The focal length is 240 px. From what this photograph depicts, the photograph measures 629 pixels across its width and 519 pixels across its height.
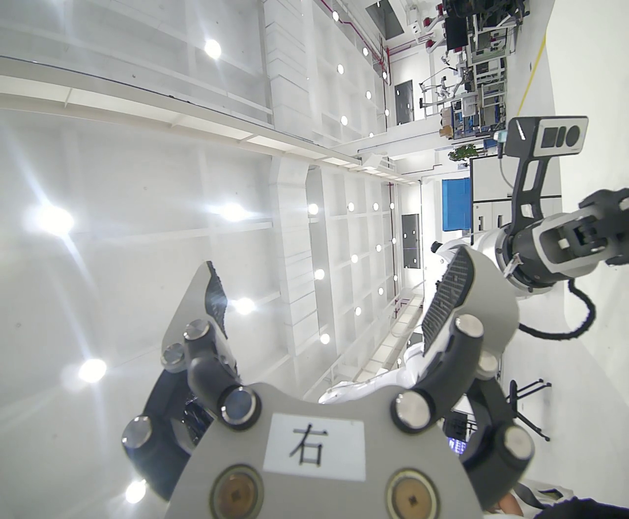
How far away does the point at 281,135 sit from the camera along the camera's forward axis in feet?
11.094

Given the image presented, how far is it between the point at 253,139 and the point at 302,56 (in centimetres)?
208.0

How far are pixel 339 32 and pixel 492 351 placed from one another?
651.3 cm

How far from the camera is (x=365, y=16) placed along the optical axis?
5.373 m

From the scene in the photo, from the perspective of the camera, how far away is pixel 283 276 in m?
4.077

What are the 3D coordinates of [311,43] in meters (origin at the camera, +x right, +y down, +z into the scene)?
(-0.116, -3.675, 4.043)

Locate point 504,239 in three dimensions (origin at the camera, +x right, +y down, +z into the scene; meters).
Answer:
(0.182, -0.011, 0.226)

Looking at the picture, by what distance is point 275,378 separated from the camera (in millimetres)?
3974

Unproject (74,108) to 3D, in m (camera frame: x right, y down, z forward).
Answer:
(-2.209, -1.281, 1.907)

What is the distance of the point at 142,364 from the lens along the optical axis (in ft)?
8.690

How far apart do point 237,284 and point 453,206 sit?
2989mm

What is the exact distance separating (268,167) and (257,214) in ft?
2.706

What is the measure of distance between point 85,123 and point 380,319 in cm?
647.9

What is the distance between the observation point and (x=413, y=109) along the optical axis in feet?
19.622

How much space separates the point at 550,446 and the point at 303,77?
6081mm

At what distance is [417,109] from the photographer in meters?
5.931

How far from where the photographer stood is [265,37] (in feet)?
12.175

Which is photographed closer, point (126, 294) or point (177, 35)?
point (126, 294)

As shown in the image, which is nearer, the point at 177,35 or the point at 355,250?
the point at 177,35

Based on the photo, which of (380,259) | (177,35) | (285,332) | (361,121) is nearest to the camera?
(177,35)

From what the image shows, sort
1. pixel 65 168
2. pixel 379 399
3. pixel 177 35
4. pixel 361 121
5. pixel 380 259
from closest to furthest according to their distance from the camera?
pixel 379 399, pixel 65 168, pixel 177 35, pixel 361 121, pixel 380 259

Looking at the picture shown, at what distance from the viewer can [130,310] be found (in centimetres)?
258.1

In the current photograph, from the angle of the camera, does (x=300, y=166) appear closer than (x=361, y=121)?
Yes
